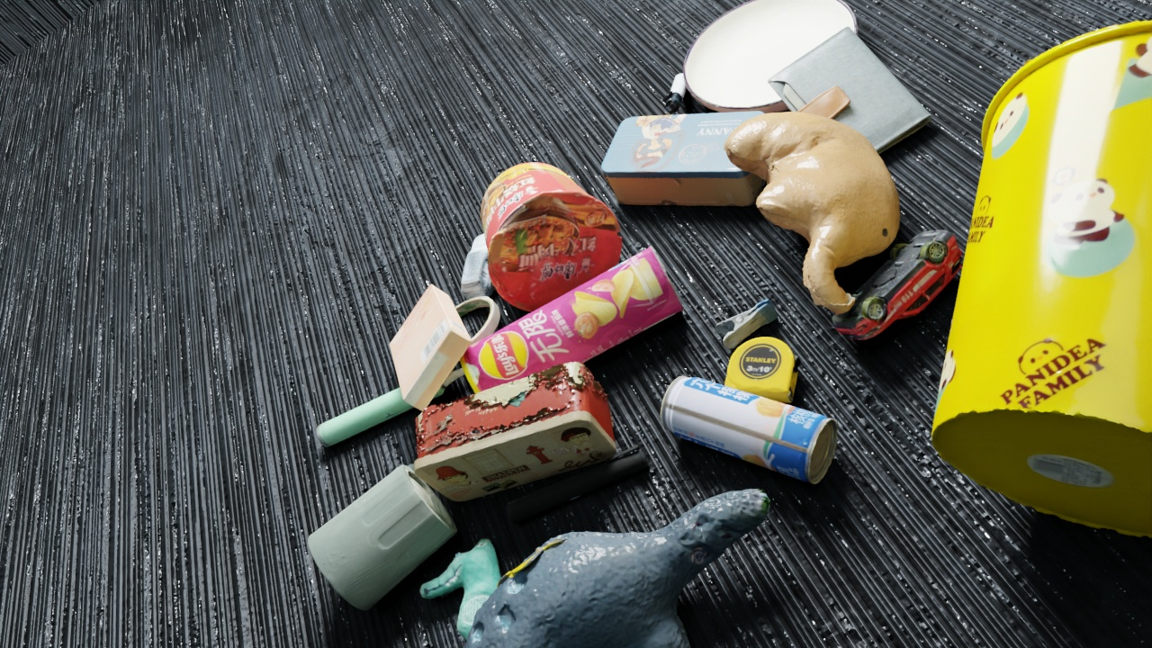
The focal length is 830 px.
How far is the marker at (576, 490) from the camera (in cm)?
72.0
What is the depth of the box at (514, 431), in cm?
74.0
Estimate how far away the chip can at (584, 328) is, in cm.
79.2
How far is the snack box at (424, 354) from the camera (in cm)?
83.5
